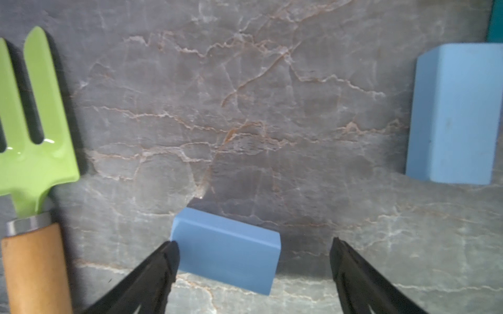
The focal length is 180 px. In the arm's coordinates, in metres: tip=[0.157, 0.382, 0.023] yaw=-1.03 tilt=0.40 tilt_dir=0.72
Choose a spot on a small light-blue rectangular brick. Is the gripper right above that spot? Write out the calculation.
Small light-blue rectangular brick: pixel (229, 251)
Spot straight below the gripper: (253, 254)
Offset right in the image ≈ -0.013 m
Offset up in the image ≈ 0.002 m
Image right, in the arm's axes = (cos(yaw), sin(yaw)) = (cos(-1.03), sin(-1.03)) = (0.515, -0.857)
Image up, in the arm's axes = (-sin(yaw), cos(yaw)) = (0.857, 0.515)
Move = offset right · image right + offset up · image up = -0.013 · (0.515, -0.857) + 0.002 · (0.857, 0.515) = (-0.005, 0.012) m
New position = tip + move = (0.157, 0.382) + (-0.005, 0.012) = (0.152, 0.394) m
Distance to move = √((-0.005)² + 0.012²) = 0.013 m
Lined up (within 0.02 m)? 0.013 < 0.02, so yes
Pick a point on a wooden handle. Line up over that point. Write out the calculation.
Wooden handle: pixel (42, 299)
Spot straight below the gripper: (253, 254)
Offset right in the image ≈ -0.117 m
Offset up in the image ≈ -0.026 m
Image right, in the arm's axes = (cos(yaw), sin(yaw)) = (cos(-1.03), sin(-1.03)) = (0.515, -0.857)
Image up, in the arm's axes = (-sin(yaw), cos(yaw)) = (0.857, 0.515)
Move = offset right · image right + offset up · image up = -0.117 · (0.515, -0.857) + (-0.026) · (0.857, 0.515) = (-0.083, 0.087) m
New position = tip + move = (0.157, 0.382) + (-0.083, 0.087) = (0.074, 0.469) m
Distance to move = √((-0.083)² + 0.087²) = 0.120 m
Lined up before the move (within 0.02 m)? 0.120 ≥ 0.02, so no
